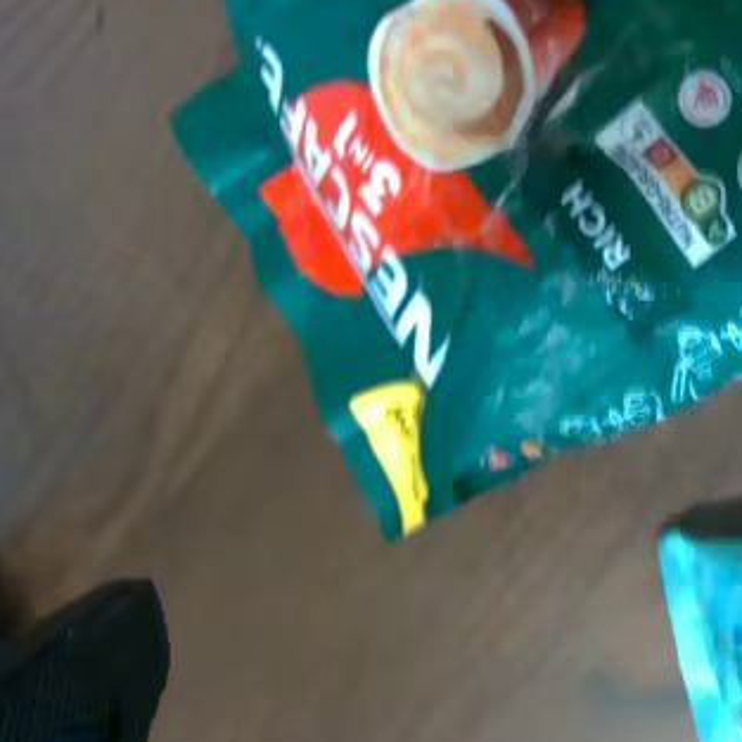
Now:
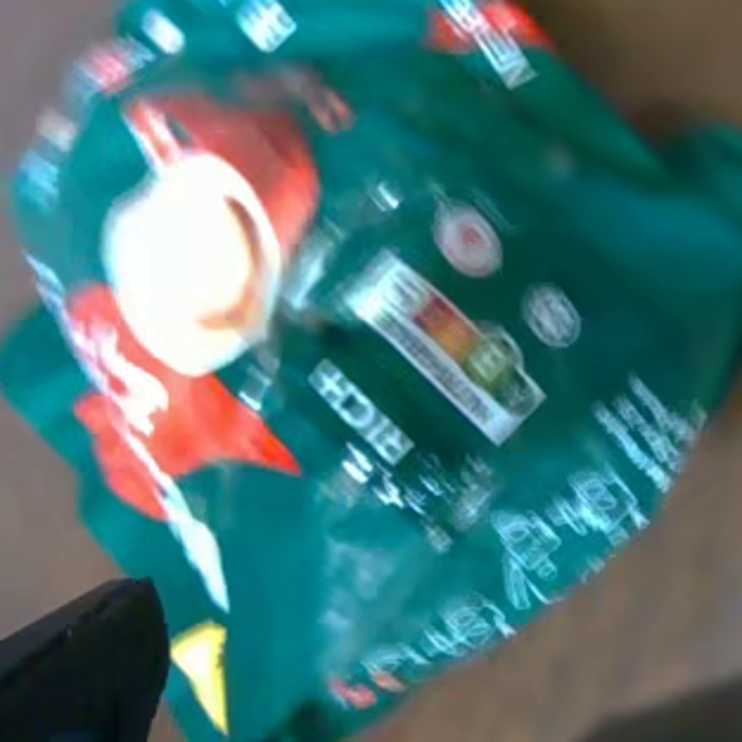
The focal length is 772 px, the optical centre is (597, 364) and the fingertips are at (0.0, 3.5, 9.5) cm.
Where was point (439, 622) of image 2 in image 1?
[618, 401]
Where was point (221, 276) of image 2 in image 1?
[477, 90]
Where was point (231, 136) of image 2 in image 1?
out of view
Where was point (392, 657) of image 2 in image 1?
[578, 422]
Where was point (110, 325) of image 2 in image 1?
[350, 114]
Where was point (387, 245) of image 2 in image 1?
[633, 89]
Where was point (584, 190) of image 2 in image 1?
out of view
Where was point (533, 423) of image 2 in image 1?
[723, 255]
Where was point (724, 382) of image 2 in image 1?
out of view
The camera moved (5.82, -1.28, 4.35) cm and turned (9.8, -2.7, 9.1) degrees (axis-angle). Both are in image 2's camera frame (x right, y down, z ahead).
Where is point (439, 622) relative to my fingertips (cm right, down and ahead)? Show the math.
Match in image 1: (618, 401)
Lens distortion: small
With the camera's turn undone = (618, 401) rotated by (-9.8, 2.7, -9.1) degrees = (672, 529)
Disparity in x = 672 − 439 = 233 px
Pixels from centre = 672 − 597 = 75 px
Depth = (focal length × move right − pixels from centre × move ahead) ÷ disparity = (772 × 5.82 − 75 × 4.35) ÷ 233 = (4493.04 − 326.25) ÷ 233 = 4166.79 ÷ 233 = 17.9 cm
Right of the camera = (x − centre x) × depth ÷ focal length = (439 − 597) × 17.9 ÷ 772 = -3.7 cm
Down from the camera = (y − centre y) × depth ÷ focal length = (622 − 364) × 17.9 ÷ 772 = 6.0 cm
Offset = (right, down, depth) − fingertips = (-3.7, 6.0, 17.9) − (0.0, 3.5, 9.5) = (-3.7, 2.5, 8.4) cm
If I closed now, would that point be between the fingertips? no
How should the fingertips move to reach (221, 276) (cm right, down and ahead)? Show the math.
Match in image 1: (477, 90)
Lens distortion: small
With the camera's turn undone = (477, 90) rotated by (-9.8, 2.7, -9.1) degrees = (489, 250)
Disparity in x = 489 − 221 = 268 px
Pixels from centre = 489 − 597 = -108 px
Depth = (focal length × move right − pixels from centre × move ahead) ÷ disparity = (772 × 5.82 − (-108) × 4.35) ÷ 268 = (4493.04 − (-469.8)) ÷ 268 = 4962.84 ÷ 268 = 18.5 cm
Right of the camera = (x − centre x) × depth ÷ focal length = (221 − 597) × 18.5 ÷ 772 = -9.0 cm
Down from the camera = (y − centre y) × depth ÷ focal length = (276 − 364) × 18.5 ÷ 772 = -2.1 cm
Offset = (right, down, depth) − fingertips = (-9.0, -2.1, 18.5) − (0.0, 3.5, 9.5) = (-9.0, -5.6, 9.0) cm
If I closed now, would that point be between the fingertips? no
